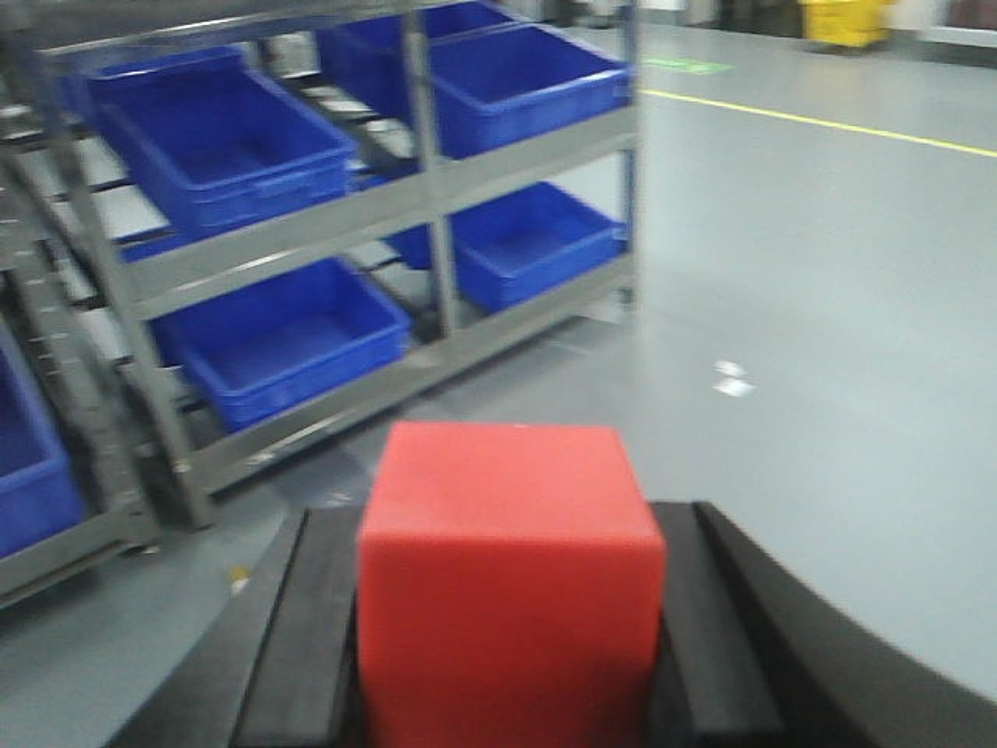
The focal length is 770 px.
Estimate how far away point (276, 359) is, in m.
1.807
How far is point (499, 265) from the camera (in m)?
1.980
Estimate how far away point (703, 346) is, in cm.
198.8
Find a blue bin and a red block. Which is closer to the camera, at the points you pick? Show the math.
Blue bin: pixel (39, 497), depth ~ 117.8 cm
Red block: pixel (514, 546), depth ~ 8.5 cm
Depths: 8.5 < 117.8
Answer: red block
